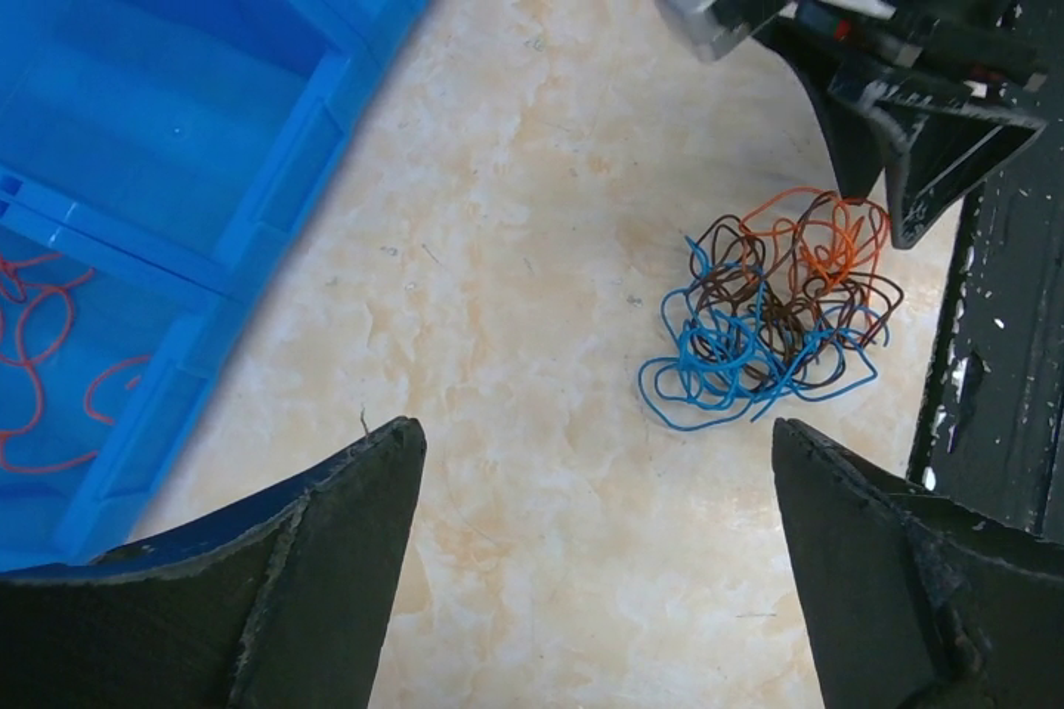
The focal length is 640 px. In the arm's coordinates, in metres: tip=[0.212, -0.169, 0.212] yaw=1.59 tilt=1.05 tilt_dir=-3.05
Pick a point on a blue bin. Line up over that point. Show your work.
Blue bin: at (160, 111)
Spot straight below the gripper: (639, 455)
Gap right in the image ≈ -0.293 m
Gap up in the image ≈ 0.208 m
Image right, in the arm's axes = (cos(yaw), sin(yaw)) = (cos(1.59), sin(1.59)) = (-0.019, 1.000)
Image up, in the arm's axes = (-sin(yaw), cos(yaw)) = (-1.000, -0.019)
Move = gap right × image right + gap up × image up = -0.293 × (-0.019, 1.000) + 0.208 × (-1.000, -0.019) = (-0.202, -0.297) m
Goal = tip + move = (0.212, -0.169) + (-0.202, -0.297) = (0.010, -0.466) m
Distance to move = √((-0.202)² + (-0.297)²) = 0.359 m
Already lined up (within 0.02 m)? 0.359 ≥ 0.02, so no
